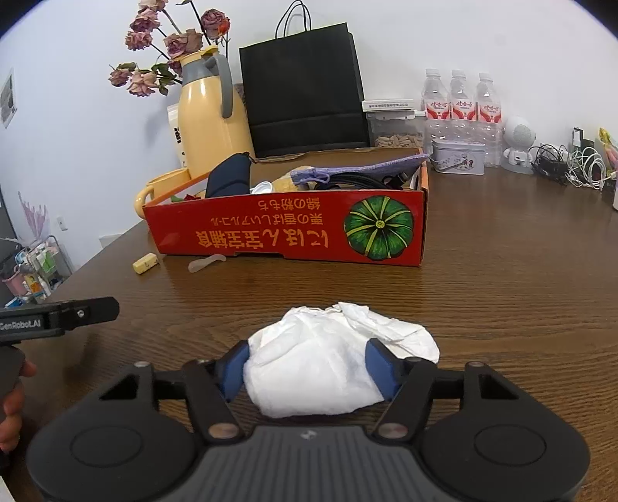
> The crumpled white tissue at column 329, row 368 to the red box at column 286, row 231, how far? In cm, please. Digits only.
16.9
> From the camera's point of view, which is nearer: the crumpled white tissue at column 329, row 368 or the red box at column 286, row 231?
crumpled white tissue
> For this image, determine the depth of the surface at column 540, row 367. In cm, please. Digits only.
13.2
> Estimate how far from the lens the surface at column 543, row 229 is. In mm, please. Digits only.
271
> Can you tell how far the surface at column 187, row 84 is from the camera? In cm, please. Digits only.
42.1
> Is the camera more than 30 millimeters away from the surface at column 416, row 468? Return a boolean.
true
